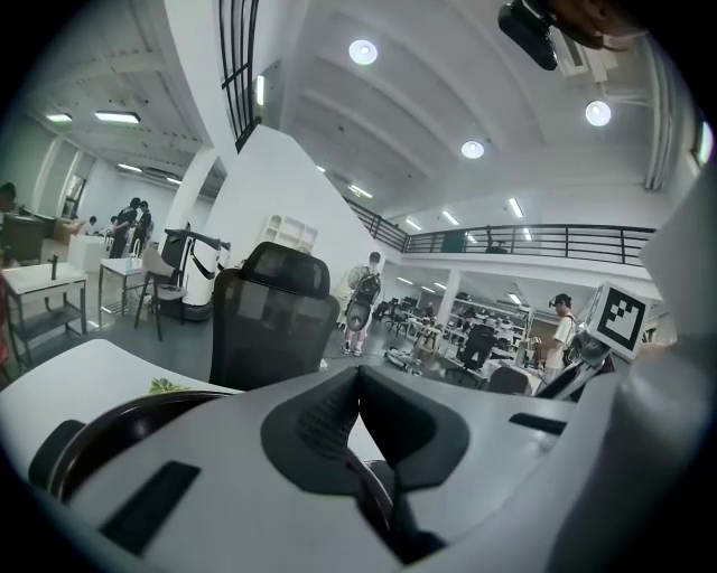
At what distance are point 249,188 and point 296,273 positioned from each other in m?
3.200

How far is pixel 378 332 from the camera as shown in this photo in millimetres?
4401

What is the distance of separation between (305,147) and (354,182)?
224.8cm

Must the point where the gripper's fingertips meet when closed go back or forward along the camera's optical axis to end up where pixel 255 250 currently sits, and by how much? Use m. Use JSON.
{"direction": "forward", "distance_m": 0.458}

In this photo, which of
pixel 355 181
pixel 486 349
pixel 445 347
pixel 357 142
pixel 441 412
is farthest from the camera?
pixel 355 181

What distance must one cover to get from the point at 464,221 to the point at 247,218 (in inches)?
260.67

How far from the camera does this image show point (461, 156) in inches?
157.75

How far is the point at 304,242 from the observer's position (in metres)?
3.196

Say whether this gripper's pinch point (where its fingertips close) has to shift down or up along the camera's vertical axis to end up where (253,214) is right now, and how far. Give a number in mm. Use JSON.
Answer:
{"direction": "up", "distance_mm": 1305}

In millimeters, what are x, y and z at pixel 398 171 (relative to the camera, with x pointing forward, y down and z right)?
(5446, -3984, 1517)

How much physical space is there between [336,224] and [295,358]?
10.678 feet

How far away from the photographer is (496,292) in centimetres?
432.3

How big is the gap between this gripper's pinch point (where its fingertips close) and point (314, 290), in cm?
61.6

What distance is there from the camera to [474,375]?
2.608 meters

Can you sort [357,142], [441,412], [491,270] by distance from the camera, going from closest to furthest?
1. [441,412]
2. [491,270]
3. [357,142]

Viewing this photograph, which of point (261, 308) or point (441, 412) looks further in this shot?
point (261, 308)

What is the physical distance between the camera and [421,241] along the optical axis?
5485 millimetres

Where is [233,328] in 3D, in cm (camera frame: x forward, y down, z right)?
(53.8, 17.6, -45.5)

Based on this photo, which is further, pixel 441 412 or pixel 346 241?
pixel 346 241

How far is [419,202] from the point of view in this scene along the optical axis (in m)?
5.854

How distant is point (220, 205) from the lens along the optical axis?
248.3cm

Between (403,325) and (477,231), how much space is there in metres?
3.596

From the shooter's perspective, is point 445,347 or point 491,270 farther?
point 445,347

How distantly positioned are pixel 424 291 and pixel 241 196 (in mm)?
5716

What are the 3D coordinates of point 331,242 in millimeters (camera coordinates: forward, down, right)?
(3496, -823, -534)

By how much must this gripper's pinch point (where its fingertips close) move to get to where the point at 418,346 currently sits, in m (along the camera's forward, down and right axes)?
(3.508, 1.444, 1.411)

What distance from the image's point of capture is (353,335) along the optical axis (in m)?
2.702
